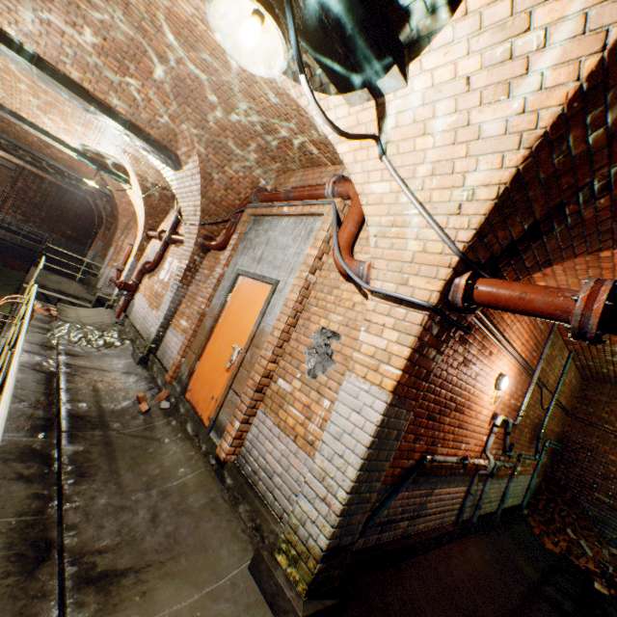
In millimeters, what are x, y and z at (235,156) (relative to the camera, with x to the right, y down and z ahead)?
(-1220, -2546, 5172)

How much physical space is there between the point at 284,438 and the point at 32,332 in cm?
666

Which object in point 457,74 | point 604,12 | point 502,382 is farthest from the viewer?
point 502,382

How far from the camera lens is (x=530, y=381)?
18.1ft

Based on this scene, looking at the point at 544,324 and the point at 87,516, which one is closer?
the point at 87,516

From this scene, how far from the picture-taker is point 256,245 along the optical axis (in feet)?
16.3

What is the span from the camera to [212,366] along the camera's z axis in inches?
181

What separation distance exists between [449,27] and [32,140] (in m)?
14.8

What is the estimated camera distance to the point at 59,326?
24.2ft

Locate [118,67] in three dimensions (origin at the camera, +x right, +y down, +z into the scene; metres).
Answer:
(-2.60, -3.30, 4.22)

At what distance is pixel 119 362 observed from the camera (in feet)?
20.7

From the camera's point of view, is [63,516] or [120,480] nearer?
[63,516]

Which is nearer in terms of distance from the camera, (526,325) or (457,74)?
(457,74)

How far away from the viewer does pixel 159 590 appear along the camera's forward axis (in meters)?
2.37

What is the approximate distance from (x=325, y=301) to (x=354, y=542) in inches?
89.1

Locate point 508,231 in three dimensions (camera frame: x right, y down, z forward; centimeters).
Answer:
(145, -55, 223)

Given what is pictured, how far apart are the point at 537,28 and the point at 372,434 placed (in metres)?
2.61

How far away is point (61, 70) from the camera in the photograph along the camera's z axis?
4562 millimetres

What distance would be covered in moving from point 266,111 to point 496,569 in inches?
294

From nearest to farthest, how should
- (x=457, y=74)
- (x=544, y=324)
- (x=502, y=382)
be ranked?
(x=457, y=74) → (x=502, y=382) → (x=544, y=324)

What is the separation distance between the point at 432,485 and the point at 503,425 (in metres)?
2.25

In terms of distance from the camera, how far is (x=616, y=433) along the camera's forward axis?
27.8 feet

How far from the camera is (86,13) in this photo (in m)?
3.59
